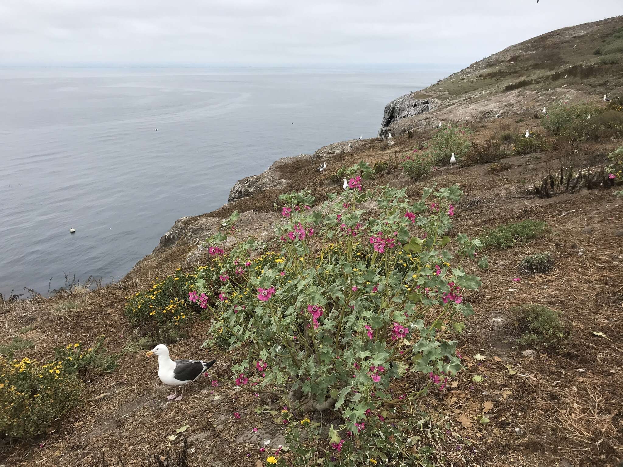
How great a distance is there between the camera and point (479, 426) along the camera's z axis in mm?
3164

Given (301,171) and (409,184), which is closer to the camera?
(409,184)

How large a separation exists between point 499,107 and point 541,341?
26.3 metres

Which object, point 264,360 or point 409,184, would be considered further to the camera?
point 409,184

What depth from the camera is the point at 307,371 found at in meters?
3.41

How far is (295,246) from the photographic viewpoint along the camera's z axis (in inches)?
157

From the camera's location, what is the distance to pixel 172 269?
10398 millimetres

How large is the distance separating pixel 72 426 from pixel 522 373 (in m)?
5.30

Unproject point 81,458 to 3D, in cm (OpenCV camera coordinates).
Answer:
(-251, 245, 394)

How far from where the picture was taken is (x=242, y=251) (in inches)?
145

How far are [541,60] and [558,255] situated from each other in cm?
5181

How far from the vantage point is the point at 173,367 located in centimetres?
456

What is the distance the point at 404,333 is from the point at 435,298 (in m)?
0.53

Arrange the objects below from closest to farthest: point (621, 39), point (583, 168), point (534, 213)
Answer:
point (534, 213) < point (583, 168) < point (621, 39)

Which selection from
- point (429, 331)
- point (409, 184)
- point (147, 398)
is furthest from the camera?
point (409, 184)

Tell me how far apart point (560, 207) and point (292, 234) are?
6446mm

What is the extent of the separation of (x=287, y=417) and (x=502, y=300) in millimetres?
3271

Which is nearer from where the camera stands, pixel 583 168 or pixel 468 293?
pixel 468 293

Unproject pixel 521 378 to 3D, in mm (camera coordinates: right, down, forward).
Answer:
(2076, 1430, 3562)

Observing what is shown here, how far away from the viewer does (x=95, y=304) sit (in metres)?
8.41

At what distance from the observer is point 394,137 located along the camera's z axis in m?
24.8

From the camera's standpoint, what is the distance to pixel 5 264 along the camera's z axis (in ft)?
88.9

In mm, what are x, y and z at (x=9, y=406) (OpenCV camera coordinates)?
(-3566, 2041, 4262)
